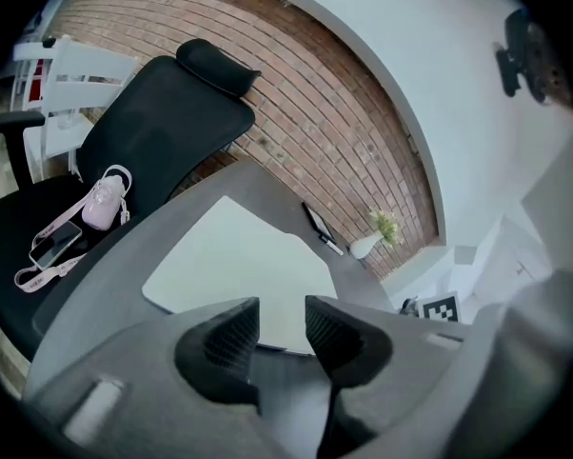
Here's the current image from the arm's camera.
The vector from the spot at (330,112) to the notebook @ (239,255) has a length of 69.0 cm.
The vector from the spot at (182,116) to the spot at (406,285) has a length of 177.8 cm.
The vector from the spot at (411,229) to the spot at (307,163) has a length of 95.9 cm.
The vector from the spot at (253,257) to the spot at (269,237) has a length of 7.0 cm.
